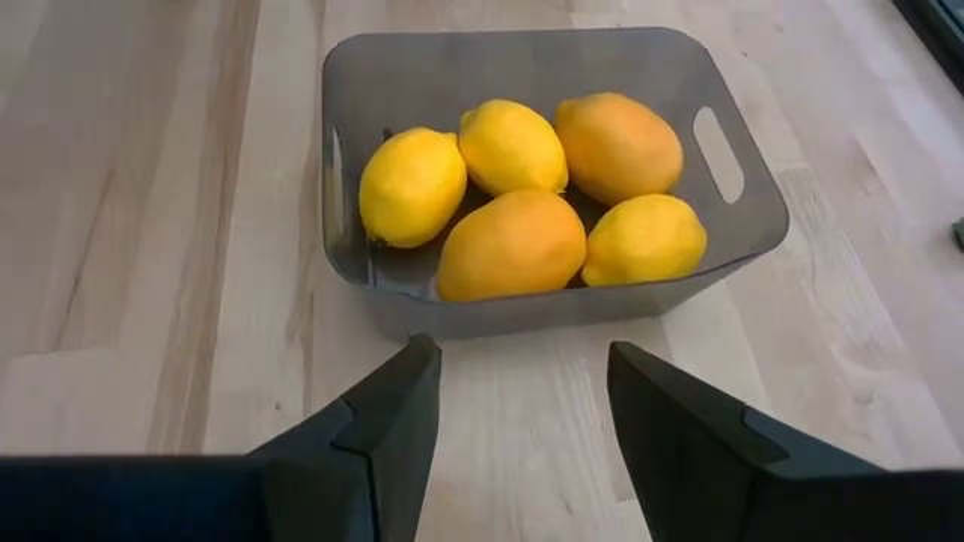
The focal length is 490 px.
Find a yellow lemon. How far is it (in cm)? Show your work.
Pixel: (648, 238)
Endpoints: (587, 244), (706, 232)
Size in the image = √((706 − 587)² + (244 − 232)²) = 120 px
True size ≈ 6.0 cm
Distance = focal length × true size / size in the image = 490 × 6.0 / 120 = 24.5 cm
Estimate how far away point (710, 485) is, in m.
0.07
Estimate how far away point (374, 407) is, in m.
0.07
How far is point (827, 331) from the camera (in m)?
0.28
